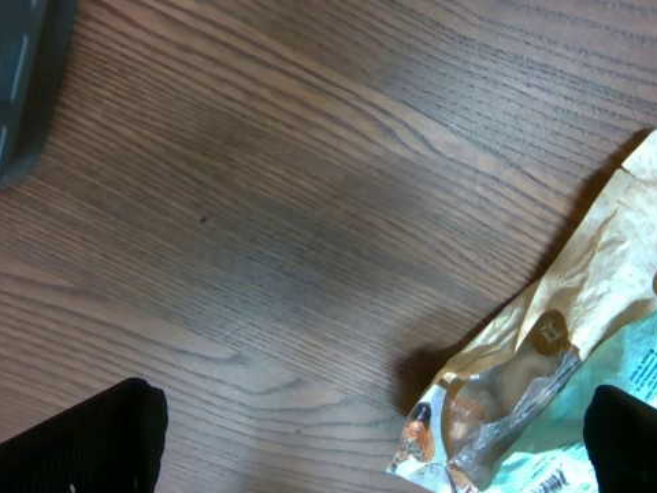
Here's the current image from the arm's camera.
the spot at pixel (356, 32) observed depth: 209mm
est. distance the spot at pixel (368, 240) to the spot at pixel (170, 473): 198mm
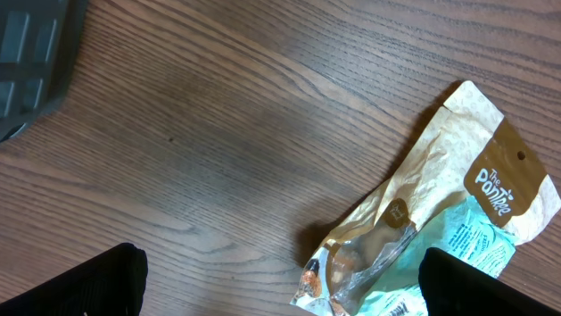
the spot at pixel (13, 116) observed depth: 180mm
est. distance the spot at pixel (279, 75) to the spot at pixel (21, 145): 217mm
